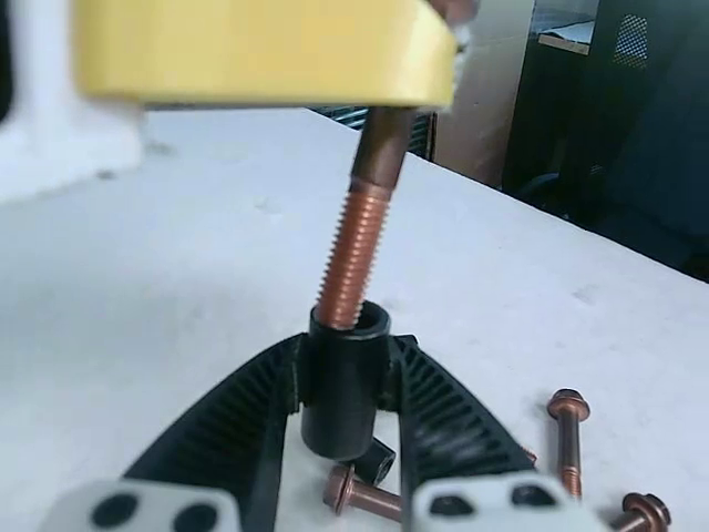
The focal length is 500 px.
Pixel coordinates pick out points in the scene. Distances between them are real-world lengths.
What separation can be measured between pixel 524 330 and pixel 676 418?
0.297ft

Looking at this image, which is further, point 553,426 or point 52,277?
point 52,277

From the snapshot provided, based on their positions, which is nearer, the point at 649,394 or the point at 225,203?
the point at 649,394

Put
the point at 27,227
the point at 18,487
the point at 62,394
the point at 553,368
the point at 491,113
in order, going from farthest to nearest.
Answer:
the point at 491,113 → the point at 27,227 → the point at 553,368 → the point at 62,394 → the point at 18,487

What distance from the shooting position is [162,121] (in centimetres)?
54.7

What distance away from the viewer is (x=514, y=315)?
33.1 centimetres

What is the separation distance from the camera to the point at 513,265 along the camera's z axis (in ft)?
1.250

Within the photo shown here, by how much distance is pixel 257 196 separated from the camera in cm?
43.0

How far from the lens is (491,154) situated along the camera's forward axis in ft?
4.665

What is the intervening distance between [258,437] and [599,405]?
24.3cm

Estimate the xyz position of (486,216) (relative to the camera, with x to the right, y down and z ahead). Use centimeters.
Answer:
(12.0, -3.6, 44.1)

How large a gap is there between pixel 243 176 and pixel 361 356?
0.372 metres

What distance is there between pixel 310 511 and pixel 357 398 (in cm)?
11.6

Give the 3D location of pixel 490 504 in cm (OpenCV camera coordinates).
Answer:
(2.1, 3.6, 7.5)

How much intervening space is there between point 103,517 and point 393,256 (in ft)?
1.031

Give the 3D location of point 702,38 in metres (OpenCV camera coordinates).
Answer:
(0.250, -0.156, 0.354)

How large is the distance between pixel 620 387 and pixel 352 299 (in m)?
0.242

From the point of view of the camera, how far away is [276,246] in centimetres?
37.2

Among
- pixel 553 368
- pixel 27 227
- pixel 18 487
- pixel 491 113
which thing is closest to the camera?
pixel 18 487

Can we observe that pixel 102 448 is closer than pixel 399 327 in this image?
Yes

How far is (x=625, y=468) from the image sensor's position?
243 millimetres

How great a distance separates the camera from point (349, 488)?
0.200m

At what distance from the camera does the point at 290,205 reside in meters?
0.423
